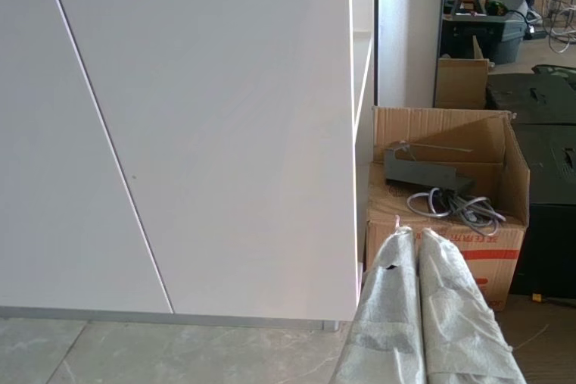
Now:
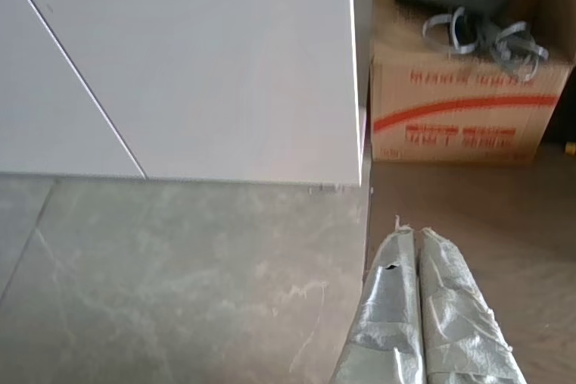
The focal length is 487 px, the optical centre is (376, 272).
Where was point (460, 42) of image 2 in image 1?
[437, 210]
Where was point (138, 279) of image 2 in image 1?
out of view
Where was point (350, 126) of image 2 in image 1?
[350, 270]
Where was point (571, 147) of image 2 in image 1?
[537, 296]
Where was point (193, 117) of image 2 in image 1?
[224, 260]
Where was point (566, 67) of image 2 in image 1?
[521, 227]
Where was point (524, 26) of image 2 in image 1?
[485, 199]
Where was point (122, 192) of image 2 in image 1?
[146, 331]
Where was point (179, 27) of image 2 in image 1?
[227, 190]
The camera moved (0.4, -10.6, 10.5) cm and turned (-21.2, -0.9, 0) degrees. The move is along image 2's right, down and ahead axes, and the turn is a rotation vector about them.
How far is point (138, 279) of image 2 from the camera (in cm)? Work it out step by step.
Same point in image 1: out of view, so can't triangulate
Depth ≈ 81.2 cm
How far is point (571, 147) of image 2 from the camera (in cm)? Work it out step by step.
Same point in image 1: (537, 296)
Lens distortion: small
With the camera's turn undone = (537, 296) rotated by (21.2, 0.9, 0) degrees = (554, 110)
Shift in y = 110 - 147 = -37 px
Pixels from centre = 110 - 272 = -162 px
Depth = (focal length · move down - pixels from centre · move ahead) / shift = (487 · (-10.6) - (-162) · 10.5) / (-37) = (-5162.2 - (-1701)) / (-37) = -3461.2 / (-37) = 93.5 cm
